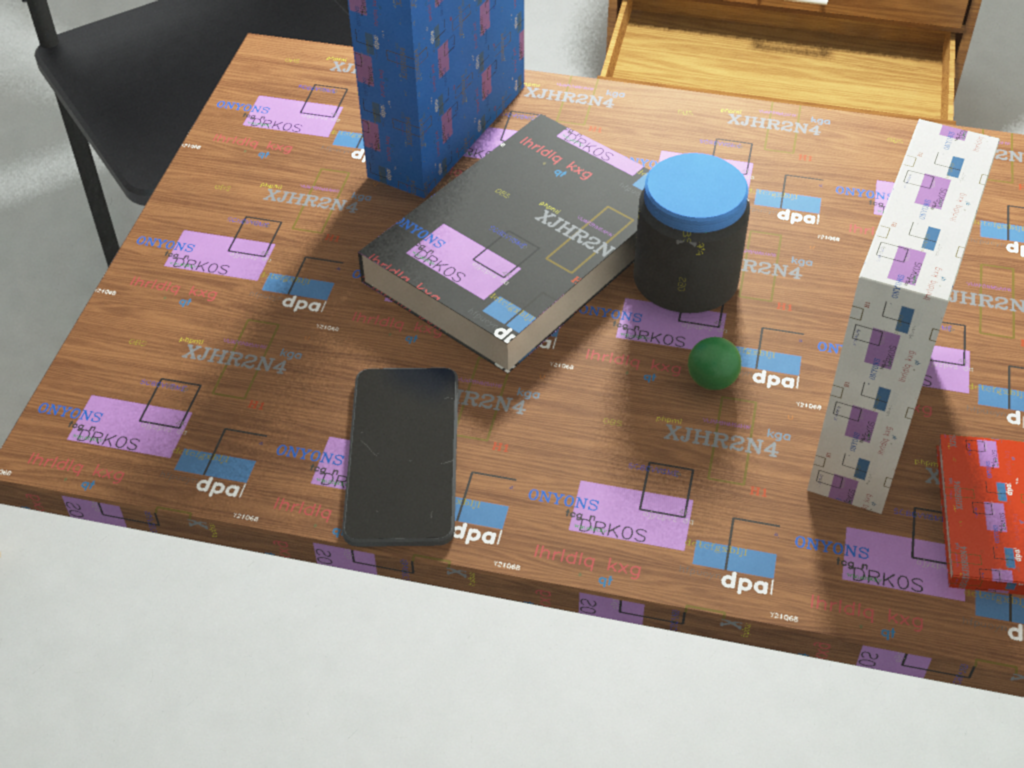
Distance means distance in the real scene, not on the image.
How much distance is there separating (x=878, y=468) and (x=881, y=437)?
0.031 meters

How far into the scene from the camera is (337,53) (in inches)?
53.02

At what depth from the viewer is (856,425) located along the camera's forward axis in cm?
93.2

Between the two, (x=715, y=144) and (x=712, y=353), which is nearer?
(x=712, y=353)

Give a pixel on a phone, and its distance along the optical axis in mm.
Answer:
[402, 458], 1011 mm

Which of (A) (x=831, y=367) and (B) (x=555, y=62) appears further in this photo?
(B) (x=555, y=62)

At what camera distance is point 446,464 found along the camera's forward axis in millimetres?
1007

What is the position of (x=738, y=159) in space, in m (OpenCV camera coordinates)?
(0.198, -0.196, 1.239)

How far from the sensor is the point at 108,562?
2033 mm

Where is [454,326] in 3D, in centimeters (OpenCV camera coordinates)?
(-4.4, -4.4, 108.9)

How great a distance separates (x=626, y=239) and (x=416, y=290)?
17.2 centimetres

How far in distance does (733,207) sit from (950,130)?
0.570 ft

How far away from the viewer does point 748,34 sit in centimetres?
250.8

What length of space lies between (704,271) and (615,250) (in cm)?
8.1

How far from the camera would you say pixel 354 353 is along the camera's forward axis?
1.090m

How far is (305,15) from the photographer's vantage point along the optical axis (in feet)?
6.997

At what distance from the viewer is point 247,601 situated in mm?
1988

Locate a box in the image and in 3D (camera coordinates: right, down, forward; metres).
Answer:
[899,312], at (0.232, -0.043, 0.848)

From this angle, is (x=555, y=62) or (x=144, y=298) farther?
(x=555, y=62)
